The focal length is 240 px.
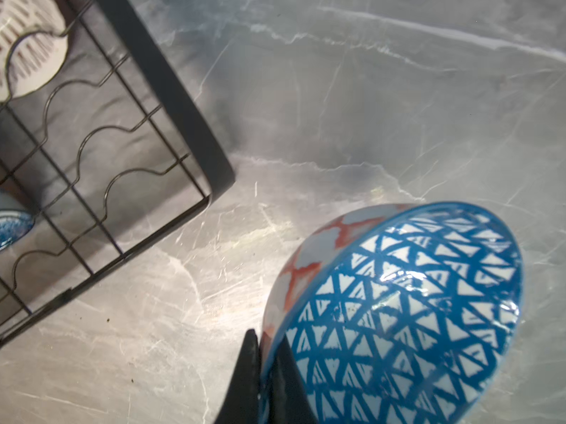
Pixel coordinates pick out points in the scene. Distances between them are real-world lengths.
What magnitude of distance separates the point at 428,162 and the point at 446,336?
0.376 feet

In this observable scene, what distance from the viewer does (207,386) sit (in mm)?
268

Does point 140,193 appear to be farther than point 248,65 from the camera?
Yes

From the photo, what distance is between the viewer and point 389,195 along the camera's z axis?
0.20 metres

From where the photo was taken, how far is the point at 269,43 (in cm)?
16.9

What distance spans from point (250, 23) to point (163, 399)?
0.37 m

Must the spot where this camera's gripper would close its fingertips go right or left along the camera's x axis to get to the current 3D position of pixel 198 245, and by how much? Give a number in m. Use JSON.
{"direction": "left", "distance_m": 0.071}

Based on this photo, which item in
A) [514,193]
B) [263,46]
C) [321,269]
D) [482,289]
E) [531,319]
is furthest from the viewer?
[531,319]

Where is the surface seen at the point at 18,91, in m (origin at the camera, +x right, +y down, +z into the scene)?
(-0.199, -0.085, 0.162)

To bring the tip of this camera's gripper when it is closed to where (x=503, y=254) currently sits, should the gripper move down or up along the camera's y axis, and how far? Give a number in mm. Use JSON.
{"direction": "up", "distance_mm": 29}

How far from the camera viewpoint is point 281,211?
205 millimetres

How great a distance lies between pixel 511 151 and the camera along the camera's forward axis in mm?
186

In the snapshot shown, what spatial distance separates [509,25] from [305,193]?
167mm

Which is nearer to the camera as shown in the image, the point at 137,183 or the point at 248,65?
the point at 248,65

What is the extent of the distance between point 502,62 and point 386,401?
0.21 m

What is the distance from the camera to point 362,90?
0.579 ft

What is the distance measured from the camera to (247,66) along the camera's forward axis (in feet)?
0.57

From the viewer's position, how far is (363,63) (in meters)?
0.17

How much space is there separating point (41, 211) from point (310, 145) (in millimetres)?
254

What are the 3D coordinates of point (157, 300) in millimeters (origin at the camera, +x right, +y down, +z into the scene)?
(-129, 85, 237)

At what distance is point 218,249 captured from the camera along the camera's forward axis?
0.22 meters

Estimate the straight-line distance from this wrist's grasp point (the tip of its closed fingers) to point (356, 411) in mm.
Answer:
66

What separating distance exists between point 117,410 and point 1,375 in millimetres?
156

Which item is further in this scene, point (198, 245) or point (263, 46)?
point (198, 245)

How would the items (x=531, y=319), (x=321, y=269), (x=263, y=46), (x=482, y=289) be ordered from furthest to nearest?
(x=531, y=319), (x=263, y=46), (x=482, y=289), (x=321, y=269)

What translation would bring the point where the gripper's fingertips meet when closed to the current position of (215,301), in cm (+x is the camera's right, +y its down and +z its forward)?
(-6.0, 3.5, 13.9)

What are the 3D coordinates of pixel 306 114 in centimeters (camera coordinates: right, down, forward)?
(1.7, -7.0, 18.2)
